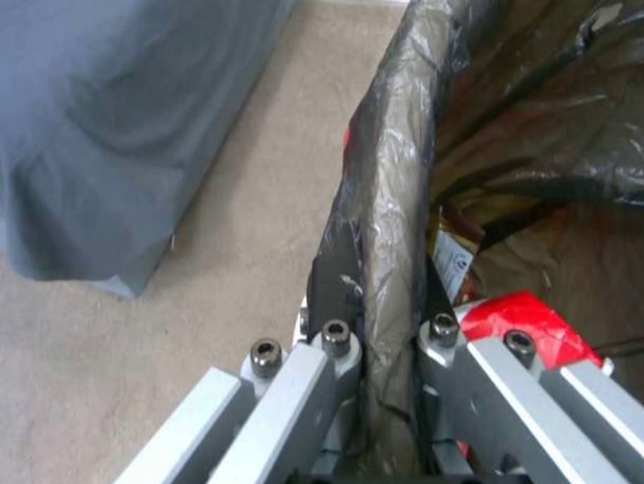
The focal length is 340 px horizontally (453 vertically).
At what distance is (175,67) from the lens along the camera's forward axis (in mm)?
497

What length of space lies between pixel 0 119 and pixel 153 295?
11.62 inches

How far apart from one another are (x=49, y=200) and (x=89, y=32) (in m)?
0.154

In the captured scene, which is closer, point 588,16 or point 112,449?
point 588,16

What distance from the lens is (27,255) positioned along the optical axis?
37.6 cm

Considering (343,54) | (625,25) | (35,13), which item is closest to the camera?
(625,25)

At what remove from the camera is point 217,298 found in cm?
57.4

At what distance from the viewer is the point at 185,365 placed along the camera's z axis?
528 millimetres

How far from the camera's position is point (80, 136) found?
376 millimetres

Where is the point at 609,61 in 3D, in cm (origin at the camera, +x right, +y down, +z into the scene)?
(16.1, -7.5, 19.2)

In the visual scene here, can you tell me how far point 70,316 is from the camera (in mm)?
583

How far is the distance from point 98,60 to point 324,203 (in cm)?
37.6

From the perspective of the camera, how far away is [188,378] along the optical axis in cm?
51.7

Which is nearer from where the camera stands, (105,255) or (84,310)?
(105,255)

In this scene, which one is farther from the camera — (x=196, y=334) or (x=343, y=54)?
(x=343, y=54)

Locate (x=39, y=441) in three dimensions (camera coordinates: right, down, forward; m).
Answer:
(-0.410, 0.216, 0.492)

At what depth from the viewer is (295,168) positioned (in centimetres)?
68.9

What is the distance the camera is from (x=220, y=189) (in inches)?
26.95

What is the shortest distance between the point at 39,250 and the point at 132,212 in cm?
9.9

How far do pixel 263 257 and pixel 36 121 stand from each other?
0.337m

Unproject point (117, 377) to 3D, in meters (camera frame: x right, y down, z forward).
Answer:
(-0.316, 0.157, 0.528)

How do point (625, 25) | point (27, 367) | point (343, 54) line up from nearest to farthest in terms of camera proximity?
point (625, 25), point (27, 367), point (343, 54)

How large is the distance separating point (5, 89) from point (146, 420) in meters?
0.350
